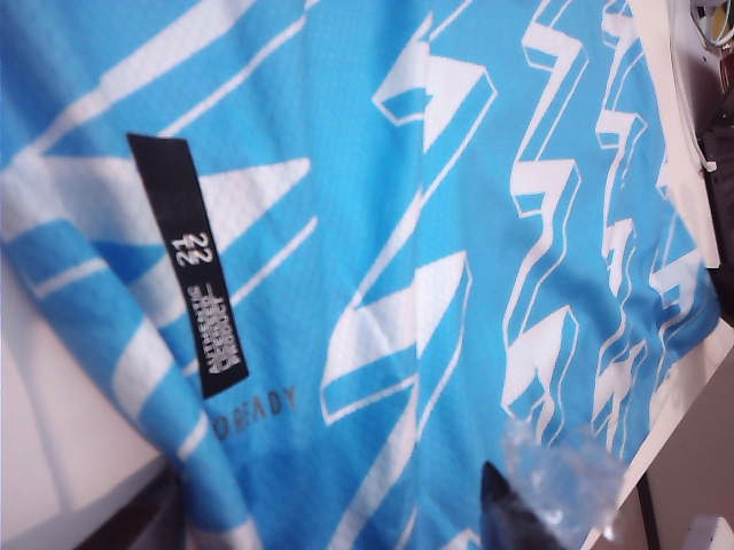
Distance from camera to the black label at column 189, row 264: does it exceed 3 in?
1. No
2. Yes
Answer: 2. Yes
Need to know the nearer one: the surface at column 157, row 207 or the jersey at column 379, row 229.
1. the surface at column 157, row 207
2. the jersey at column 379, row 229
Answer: 1. the surface at column 157, row 207
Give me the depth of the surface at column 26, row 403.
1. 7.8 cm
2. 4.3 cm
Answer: 1. 7.8 cm
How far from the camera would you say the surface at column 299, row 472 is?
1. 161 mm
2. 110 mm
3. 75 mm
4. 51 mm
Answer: 2. 110 mm
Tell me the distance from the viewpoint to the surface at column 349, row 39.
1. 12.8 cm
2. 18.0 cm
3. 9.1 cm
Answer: 1. 12.8 cm
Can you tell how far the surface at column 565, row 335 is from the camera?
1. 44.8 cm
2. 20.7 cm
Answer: 2. 20.7 cm
